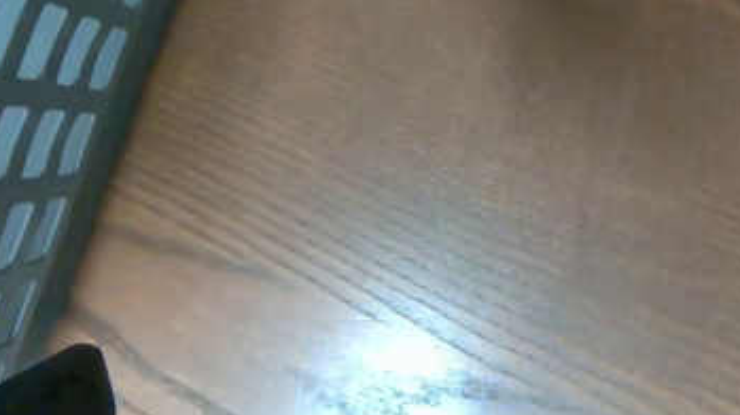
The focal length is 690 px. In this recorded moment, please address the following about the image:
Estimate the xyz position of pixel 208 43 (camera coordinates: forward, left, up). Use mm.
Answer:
(326, 75, 78)

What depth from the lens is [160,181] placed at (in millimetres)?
334

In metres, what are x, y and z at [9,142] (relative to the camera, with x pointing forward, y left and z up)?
(0.239, 0.119, 0.022)

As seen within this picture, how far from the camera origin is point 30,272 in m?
0.29

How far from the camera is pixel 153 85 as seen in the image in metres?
0.33

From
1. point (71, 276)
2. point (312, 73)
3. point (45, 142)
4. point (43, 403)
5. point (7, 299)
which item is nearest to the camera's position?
point (43, 403)

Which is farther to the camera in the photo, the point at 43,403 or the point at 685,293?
the point at 685,293

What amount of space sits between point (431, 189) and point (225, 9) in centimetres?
12.9

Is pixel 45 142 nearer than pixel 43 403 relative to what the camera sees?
No

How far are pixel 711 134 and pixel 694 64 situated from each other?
0.03 m

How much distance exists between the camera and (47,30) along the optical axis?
0.764 feet

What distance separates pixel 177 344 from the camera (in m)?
0.34

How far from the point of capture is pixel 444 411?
30.8cm

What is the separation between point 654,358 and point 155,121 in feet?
0.81

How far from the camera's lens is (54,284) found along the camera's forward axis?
1.062 ft

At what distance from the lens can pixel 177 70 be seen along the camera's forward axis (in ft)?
1.08

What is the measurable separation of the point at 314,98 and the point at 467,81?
7.0 cm

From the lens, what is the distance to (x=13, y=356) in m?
0.31

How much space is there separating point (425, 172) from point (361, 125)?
3.6 centimetres

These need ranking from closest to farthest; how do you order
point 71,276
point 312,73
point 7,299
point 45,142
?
point 45,142 < point 7,299 < point 312,73 < point 71,276

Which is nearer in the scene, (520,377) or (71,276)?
(520,377)

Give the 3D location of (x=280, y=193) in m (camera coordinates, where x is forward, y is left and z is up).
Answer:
(0.321, 0.040, 0.007)

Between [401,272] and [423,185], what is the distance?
40mm
